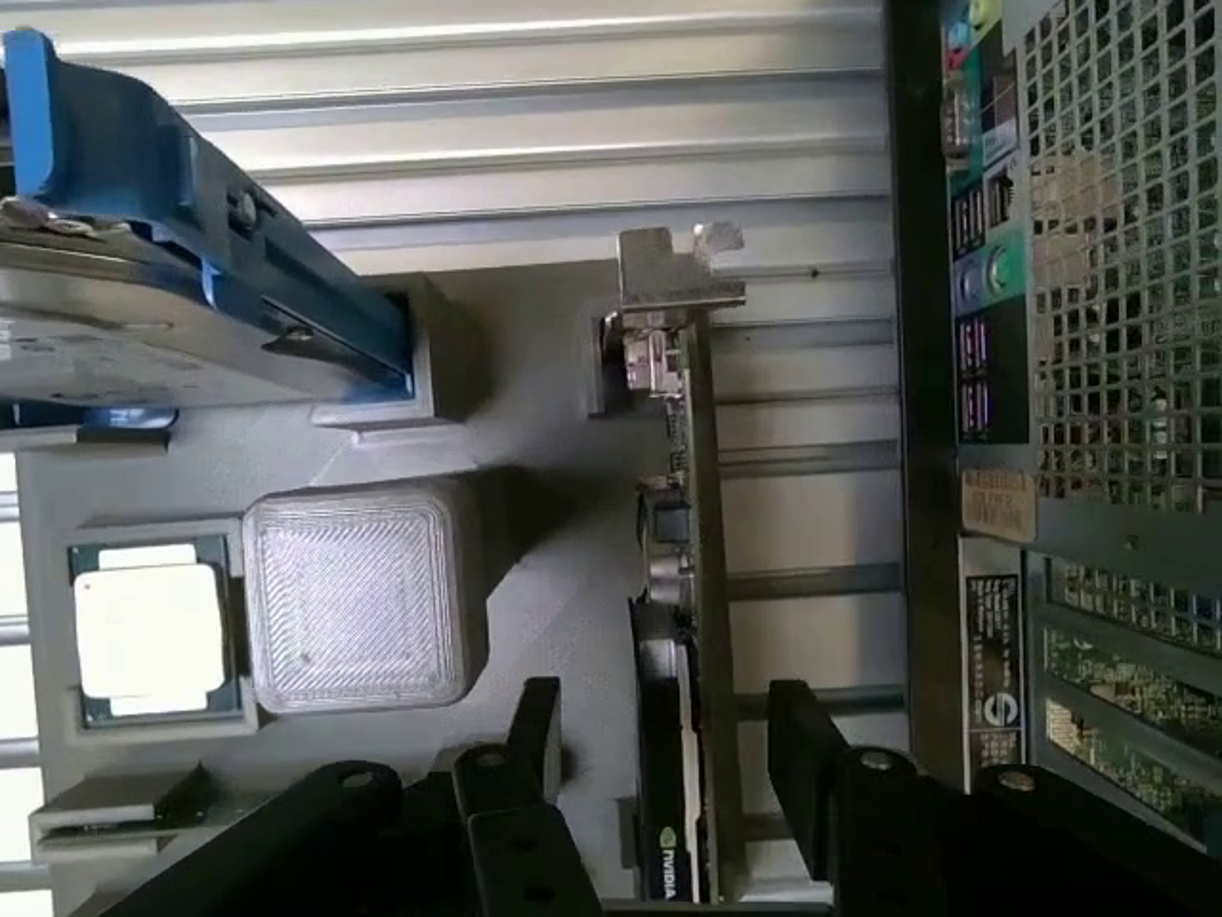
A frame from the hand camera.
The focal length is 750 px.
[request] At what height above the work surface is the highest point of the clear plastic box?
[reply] 14.1 centimetres.
